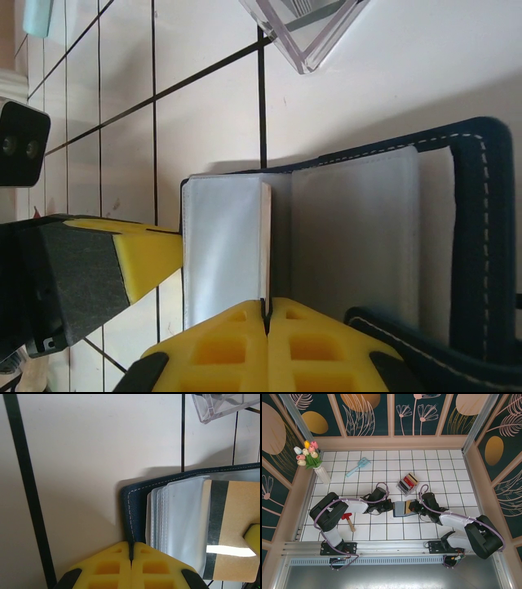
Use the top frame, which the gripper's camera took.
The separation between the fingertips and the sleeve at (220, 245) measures 2 inches.
